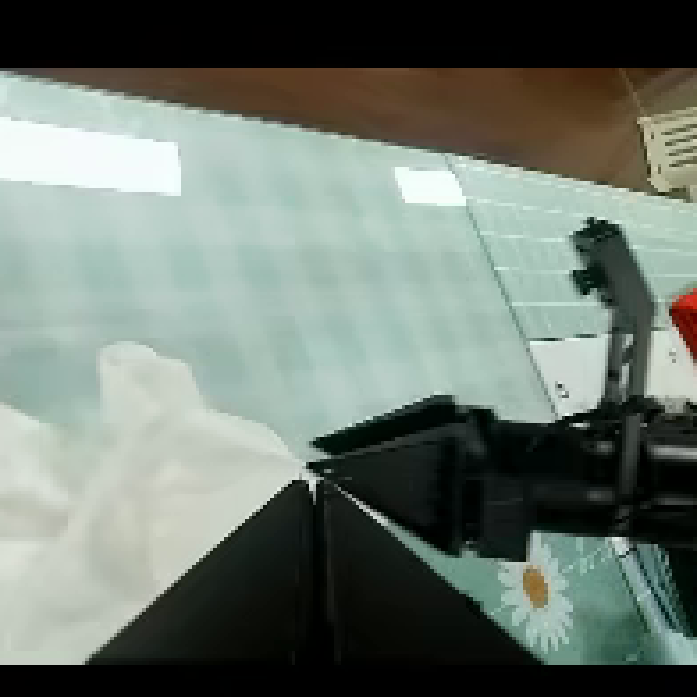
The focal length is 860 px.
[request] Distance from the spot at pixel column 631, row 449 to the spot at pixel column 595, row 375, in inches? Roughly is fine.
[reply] 27 in or so.
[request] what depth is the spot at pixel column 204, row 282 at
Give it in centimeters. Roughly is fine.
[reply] 66 cm from the camera.
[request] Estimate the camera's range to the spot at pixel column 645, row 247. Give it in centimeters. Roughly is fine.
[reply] Roughly 143 cm from the viewpoint.
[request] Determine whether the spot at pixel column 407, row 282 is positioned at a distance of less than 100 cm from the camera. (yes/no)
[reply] Yes.
